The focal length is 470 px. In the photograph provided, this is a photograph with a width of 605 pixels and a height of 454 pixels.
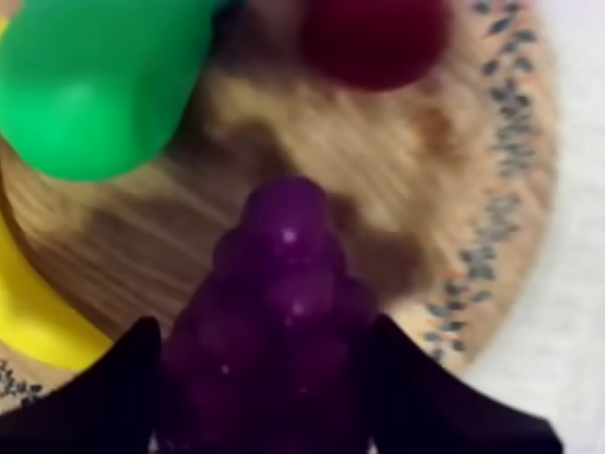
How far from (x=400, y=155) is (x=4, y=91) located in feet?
0.455

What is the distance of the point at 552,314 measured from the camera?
184mm

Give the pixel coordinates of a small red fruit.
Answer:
[376,38]

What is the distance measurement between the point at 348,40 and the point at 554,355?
6.44 inches

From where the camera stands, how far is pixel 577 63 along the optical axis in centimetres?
15.3

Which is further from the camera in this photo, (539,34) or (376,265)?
(376,265)

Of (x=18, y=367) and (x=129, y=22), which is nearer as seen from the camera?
(x=129, y=22)

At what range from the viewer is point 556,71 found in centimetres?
15.5

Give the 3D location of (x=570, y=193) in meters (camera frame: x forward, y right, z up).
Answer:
(0.168, 0.109, 0.013)

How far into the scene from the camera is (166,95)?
13.3 cm

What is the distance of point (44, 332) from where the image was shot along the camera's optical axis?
174mm

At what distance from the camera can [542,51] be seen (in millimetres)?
150

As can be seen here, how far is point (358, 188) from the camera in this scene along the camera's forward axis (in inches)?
6.96

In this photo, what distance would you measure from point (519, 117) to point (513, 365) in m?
0.108

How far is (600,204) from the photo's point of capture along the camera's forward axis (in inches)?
6.66

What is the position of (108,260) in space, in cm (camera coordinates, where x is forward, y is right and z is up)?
(18.8, -8.3, -1.4)

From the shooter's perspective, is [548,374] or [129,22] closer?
[129,22]

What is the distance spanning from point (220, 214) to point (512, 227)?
0.385 ft
